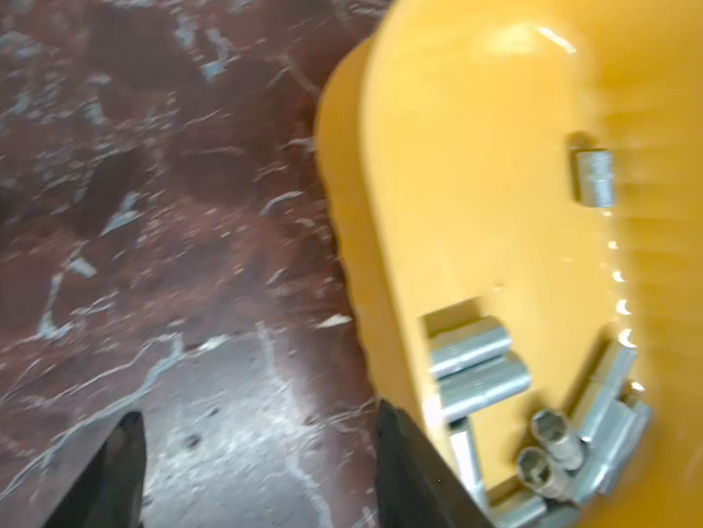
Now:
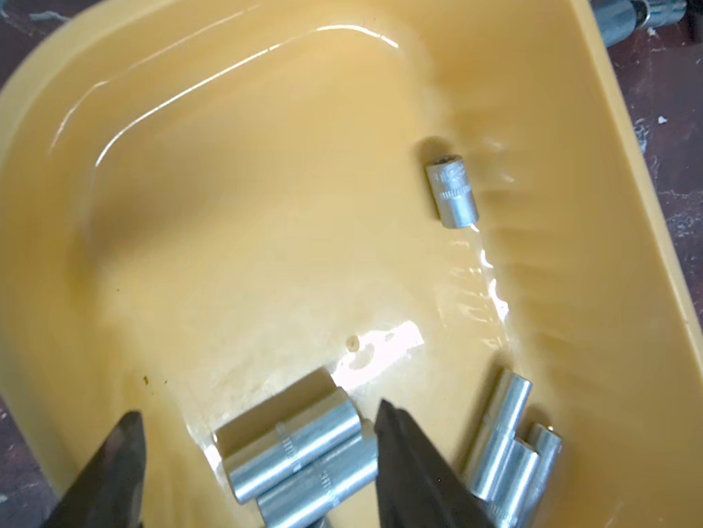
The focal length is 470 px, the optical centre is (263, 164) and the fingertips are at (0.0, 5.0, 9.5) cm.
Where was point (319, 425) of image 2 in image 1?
[479, 339]
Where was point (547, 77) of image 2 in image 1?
out of view
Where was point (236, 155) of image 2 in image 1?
[428, 111]
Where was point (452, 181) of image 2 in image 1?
[598, 167]
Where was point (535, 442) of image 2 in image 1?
[632, 406]
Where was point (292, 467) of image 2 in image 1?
[454, 367]
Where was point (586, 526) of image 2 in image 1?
[668, 487]
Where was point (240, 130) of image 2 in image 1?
[434, 93]
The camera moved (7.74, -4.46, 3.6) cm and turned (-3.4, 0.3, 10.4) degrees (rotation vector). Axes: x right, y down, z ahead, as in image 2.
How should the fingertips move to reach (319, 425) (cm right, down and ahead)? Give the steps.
In image 1: (479, 339)
Lens distortion: small
Corrected for the turn = (479, 339) rotated by (3.4, -0.3, -10.4) degrees = (497, 267)
Shift in x = 497 - 319 = 178 px
Pixels from centre = 497 - 263 = 234 px
Depth = (focal length · move right - pixels from centre · move ahead) / shift = (470 · 7.74 - 234 · 3.6) / 178 = (3637.8 - 842.4) / 178 = 2795.4 / 178 = 15.7 cm
Right of the camera ≈ 1.9 cm
Down from the camera ≈ 8.1 cm
From the fingertips = (right, down, depth) - fingertips = (1.9, 8.1, 15.7) - (0.0, 5.0, 9.5) = (1.9, 3.1, 6.2) cm
Between the fingers? no
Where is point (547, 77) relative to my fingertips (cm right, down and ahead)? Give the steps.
In image 1: out of view, so can't triangulate
Estimated depth ≈ 14.2 cm
Right of the camera = (x - centre x) · depth / focal length = (547 - 263) · 14.2 / 470 = 8.6 cm
Down from the camera = (y - centre y) · depth / focal length = (77 - 164) · 14.2 / 470 = -2.6 cm
From the fingertips = (right, down, depth) - fingertips = (8.6, -2.6, 14.2) - (0.0, 5.0, 9.5) = (8.6, -7.6, 4.7) cm
Between the fingers? no
